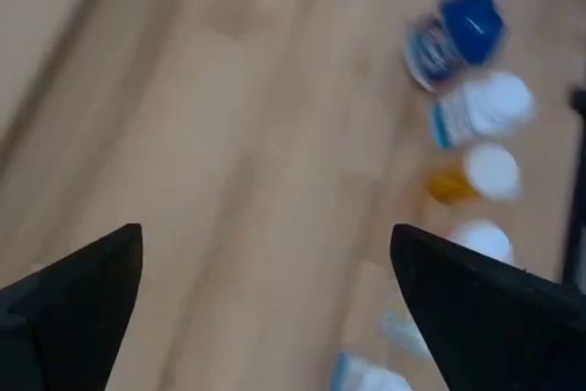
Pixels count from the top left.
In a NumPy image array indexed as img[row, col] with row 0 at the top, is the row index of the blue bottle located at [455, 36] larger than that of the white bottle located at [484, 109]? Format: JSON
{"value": "no"}
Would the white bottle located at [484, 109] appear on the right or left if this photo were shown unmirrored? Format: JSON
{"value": "right"}
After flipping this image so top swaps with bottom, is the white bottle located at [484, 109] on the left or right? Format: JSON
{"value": "right"}
